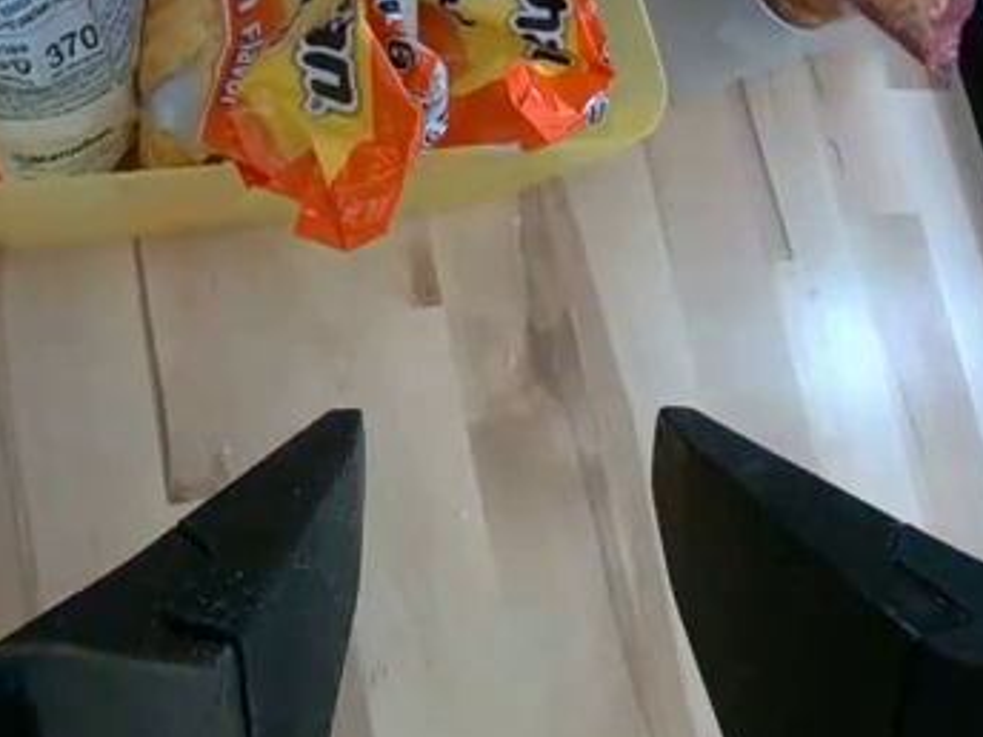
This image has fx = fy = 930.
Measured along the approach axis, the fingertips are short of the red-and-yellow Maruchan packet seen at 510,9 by 13.6 centimeters.
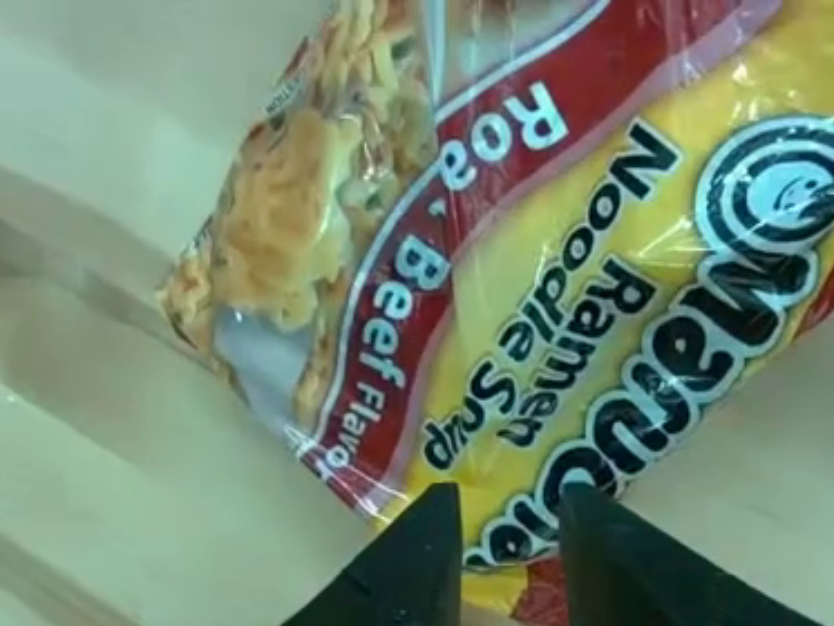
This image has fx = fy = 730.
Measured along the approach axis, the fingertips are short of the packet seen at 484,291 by 2.4 centimeters.
